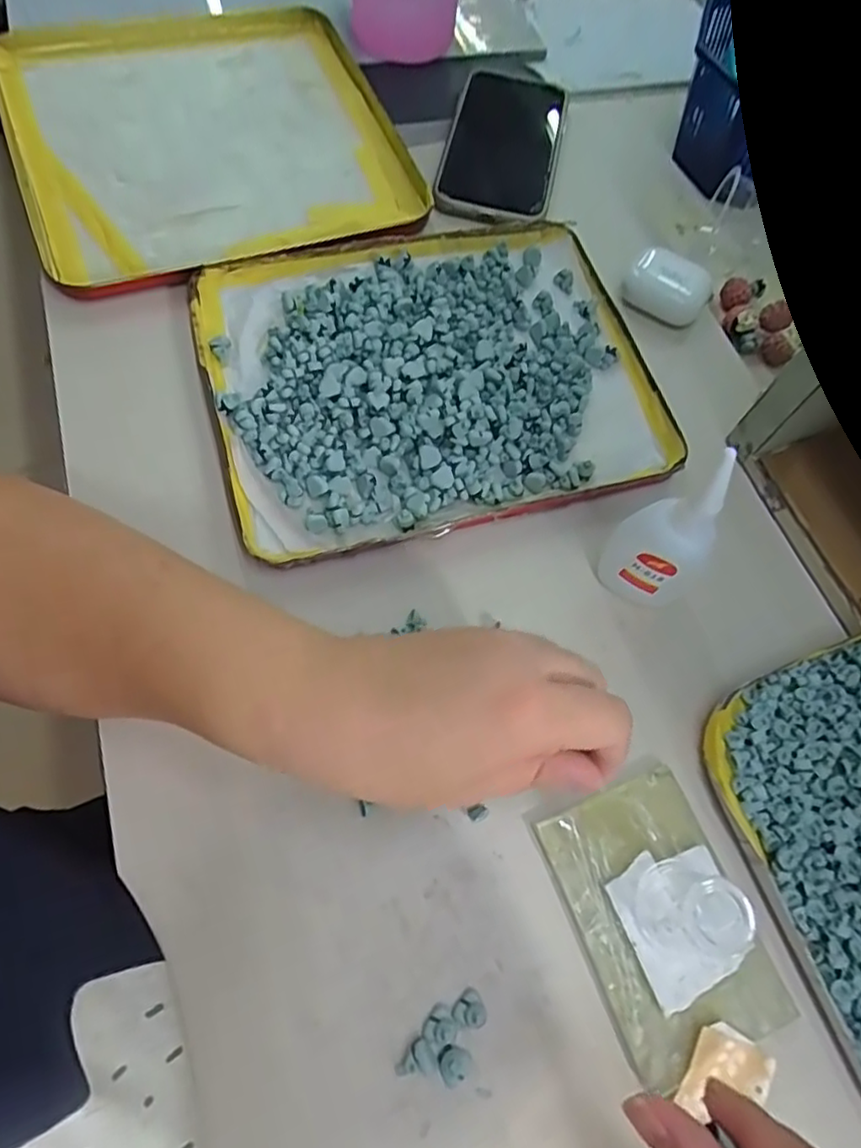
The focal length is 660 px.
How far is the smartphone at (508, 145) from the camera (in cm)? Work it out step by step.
Edges: (515, 76), (485, 221)
Physical size parallel to the image plane ≈ 10.6 cm
Apparent size = √((515 − 485)² + (221 − 76)²) = 148 px
Depth = focal length × physical size ÷ apparent size = 660 × 10.6 ÷ 148 = 47.3 cm
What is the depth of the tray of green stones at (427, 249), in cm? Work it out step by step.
Edges: (216, 424), (634, 339)
Physical size parallel to the image plane ≈ 24.5 cm
Apparent size = √((634 − 216)² + (424 − 339)²) = 427 px
Depth = focal length × physical size ÷ apparent size = 660 × 24.5 ÷ 427 = 37.9 cm
